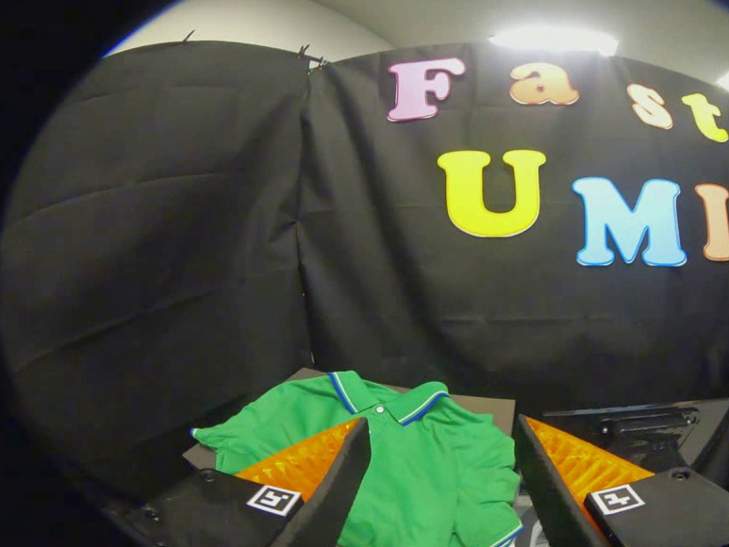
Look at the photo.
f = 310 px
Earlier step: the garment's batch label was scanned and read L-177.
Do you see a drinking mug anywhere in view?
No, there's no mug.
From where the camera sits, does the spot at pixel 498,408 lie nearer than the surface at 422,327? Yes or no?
yes
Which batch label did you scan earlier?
L-177
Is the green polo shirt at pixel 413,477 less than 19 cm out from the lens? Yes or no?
no
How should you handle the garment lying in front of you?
Pinch the fabric gently and lift it slowly so it doesn't snag or bunch up.
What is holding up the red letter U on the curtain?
The U is yellow, not red; what holds it up isn't visible.
